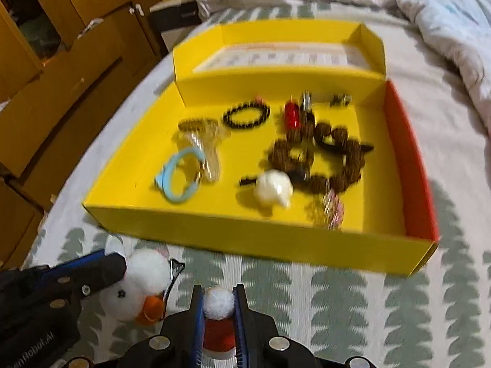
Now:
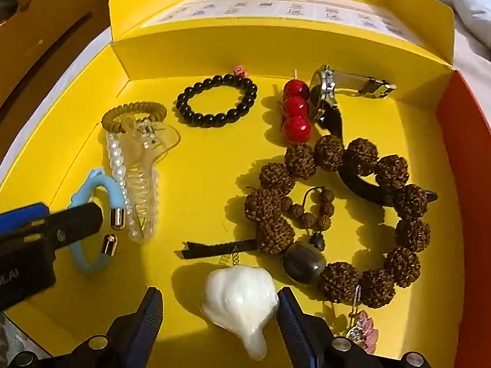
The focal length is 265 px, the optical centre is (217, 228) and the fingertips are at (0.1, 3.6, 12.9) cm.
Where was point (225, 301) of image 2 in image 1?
[268, 183]
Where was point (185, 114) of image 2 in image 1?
[229, 124]
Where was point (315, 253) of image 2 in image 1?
[304, 170]
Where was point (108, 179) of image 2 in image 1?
[195, 150]
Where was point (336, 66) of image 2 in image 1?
[314, 90]
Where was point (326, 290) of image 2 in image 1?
[311, 186]
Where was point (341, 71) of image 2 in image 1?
[317, 92]
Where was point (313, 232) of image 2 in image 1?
[304, 166]
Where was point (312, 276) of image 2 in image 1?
[304, 182]
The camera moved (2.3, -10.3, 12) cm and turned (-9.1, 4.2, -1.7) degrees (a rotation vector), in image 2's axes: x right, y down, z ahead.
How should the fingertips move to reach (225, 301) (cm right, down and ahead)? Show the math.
Match in image 1: (268, 183)
Lens distortion: small
Corrected for the turn = (268, 183) rotated by (9.1, -4.2, 1.7) degrees = (252, 140)
Shift in y = 140 − 301 = -161 px
Pixels from centre = 140 − 228 = -88 px
Depth = (focal length × move down − pixels from centre × move ahead) ÷ shift = (265 × (-10.3) − (-88) × 12) ÷ (-161) = (-2729.5 − (-1056)) ÷ (-161) = -1673.5 ÷ (-161) = 10.4 cm
Right of the camera = (x − centre x) × depth ÷ focal length = (225 − 217) × 10.4 ÷ 265 = 0.3 cm
Down from the camera = (y − centre y) × depth ÷ focal length = (301 − 228) × 10.4 ÷ 265 = 2.9 cm
From the fingertips = (right, down, depth) − fingertips = (0.3, 2.9, 10.4) − (0.1, 3.6, 12.9) = (0.2, -0.7, -2.5) cm
Between the fingers? maybe
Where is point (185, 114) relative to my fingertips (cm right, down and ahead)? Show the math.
Match in image 1: (229, 124)
Lens distortion: too large to triangulate
Estimated depth ≈ 18.9 cm
Right of the camera ≈ -2.4 cm
Down from the camera ≈ -8.7 cm
From the fingertips = (right, down, depth) − fingertips = (-2.4, -8.7, 18.9) − (0.1, 3.6, 12.9) = (-2.5, -12.3, 6.0) cm
Between the fingers? no
